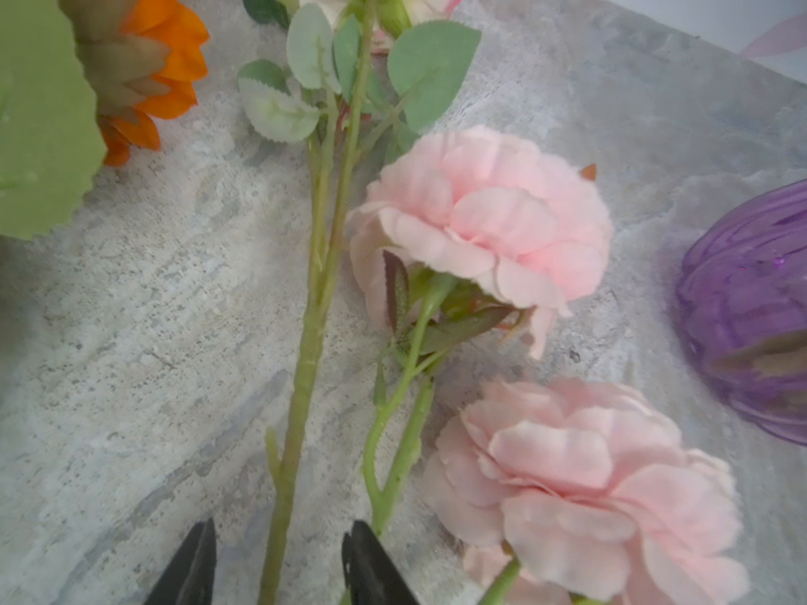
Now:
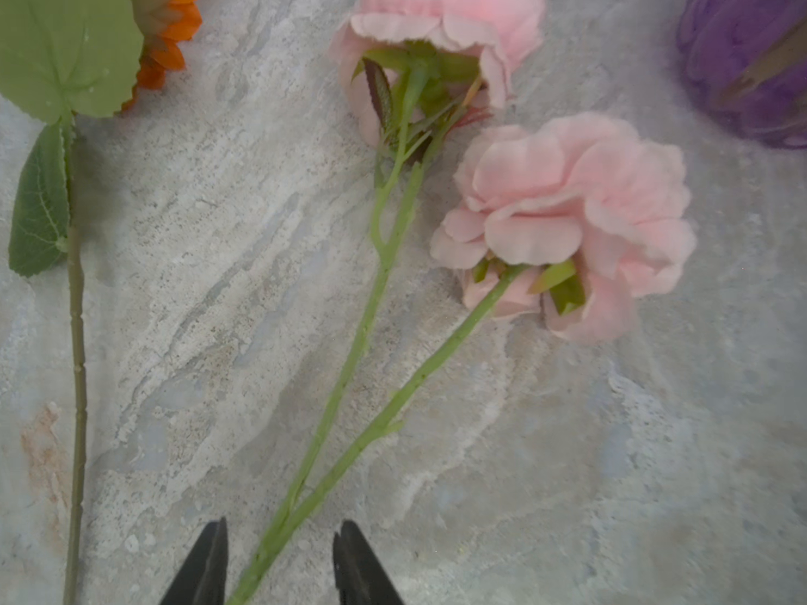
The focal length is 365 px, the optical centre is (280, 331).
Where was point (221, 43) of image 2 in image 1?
[212, 137]
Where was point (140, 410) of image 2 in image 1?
out of view
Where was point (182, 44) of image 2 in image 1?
[160, 122]
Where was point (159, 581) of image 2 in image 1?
out of view
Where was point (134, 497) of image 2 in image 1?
out of view
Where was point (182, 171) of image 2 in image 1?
[130, 302]
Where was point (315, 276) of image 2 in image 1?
[295, 501]
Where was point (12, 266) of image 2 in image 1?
out of view
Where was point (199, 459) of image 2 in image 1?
out of view
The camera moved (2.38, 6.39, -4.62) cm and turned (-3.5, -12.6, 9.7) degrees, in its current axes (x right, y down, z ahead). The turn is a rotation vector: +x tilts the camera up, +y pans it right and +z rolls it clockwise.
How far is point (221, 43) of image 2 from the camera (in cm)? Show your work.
In image 1: (212, 137)
Lens distortion: small, but non-square pixels can throw off triangulation
Depth ~ 19.7 cm
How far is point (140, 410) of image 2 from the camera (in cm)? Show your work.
In image 1: out of view, so can't triangulate
Depth ~ 16.0 cm
